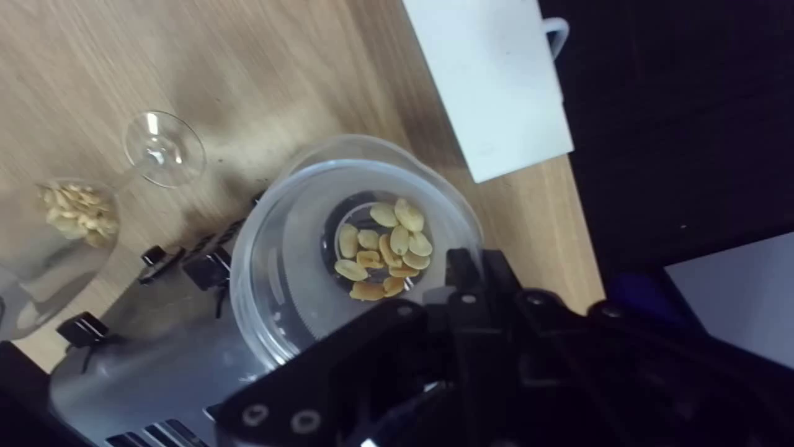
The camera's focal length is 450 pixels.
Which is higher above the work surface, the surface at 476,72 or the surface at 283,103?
The surface at 476,72.
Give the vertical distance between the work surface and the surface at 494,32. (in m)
0.061 m.
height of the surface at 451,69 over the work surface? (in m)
0.061 m.
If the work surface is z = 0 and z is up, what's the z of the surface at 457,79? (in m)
0.061 m.
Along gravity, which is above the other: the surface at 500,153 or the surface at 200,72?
The surface at 500,153.
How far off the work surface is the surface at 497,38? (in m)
0.061 m.
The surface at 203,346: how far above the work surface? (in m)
0.186 m.
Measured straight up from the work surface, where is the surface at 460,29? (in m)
0.061 m.
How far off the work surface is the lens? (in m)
0.382 m.
